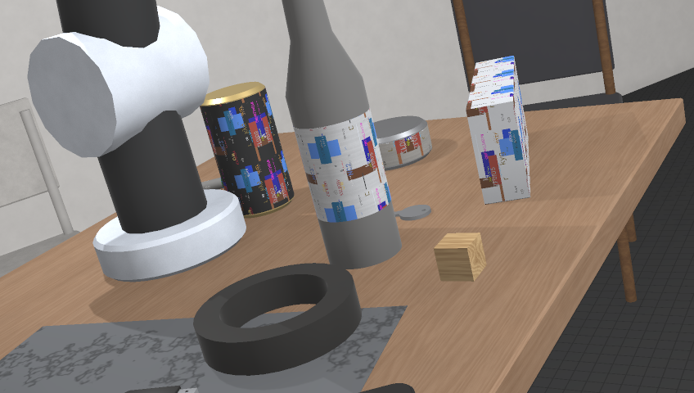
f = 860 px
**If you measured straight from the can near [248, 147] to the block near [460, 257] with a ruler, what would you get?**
296 millimetres

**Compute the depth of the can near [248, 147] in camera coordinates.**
815 millimetres

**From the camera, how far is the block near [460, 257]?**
590 millimetres

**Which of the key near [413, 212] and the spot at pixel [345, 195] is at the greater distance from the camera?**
the key near [413, 212]

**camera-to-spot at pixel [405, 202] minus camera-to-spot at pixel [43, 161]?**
-1558 millimetres

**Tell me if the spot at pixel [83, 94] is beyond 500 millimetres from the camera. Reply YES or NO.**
YES

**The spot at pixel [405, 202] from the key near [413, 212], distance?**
40 millimetres

